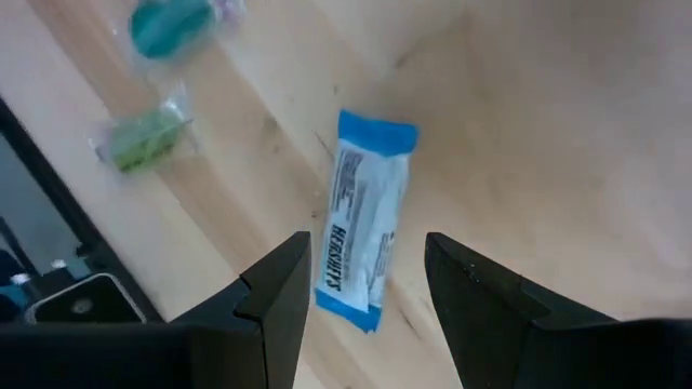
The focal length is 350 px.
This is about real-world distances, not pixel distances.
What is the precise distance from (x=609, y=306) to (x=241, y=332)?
0.142 m

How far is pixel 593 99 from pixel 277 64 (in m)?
0.122

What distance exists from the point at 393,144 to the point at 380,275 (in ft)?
0.183

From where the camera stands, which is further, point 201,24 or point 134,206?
point 134,206

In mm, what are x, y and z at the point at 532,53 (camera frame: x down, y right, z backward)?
(-49, 66, -123)

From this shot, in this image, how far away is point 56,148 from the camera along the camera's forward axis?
0.690 feet

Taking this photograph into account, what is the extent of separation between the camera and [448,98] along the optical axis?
135 millimetres

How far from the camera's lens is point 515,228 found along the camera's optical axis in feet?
0.450

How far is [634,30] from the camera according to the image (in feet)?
0.370

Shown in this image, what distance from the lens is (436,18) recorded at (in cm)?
13.0

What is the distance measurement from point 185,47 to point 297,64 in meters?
0.058

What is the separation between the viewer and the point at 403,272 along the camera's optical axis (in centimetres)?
15.6

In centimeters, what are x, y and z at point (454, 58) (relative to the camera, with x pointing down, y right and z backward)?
(-5.0, 4.1, -13.1)

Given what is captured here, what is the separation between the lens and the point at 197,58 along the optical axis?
166 millimetres

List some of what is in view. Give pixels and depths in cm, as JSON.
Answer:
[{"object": "blue-and-white wrapped bar", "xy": [362, 220], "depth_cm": 14.2}, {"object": "green candy", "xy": [142, 142], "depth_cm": 18.3}, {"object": "teal candy", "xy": [171, 25], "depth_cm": 16.1}]

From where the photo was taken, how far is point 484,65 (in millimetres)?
128

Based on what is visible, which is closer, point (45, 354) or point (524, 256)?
point (45, 354)

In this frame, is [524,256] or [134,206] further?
[134,206]
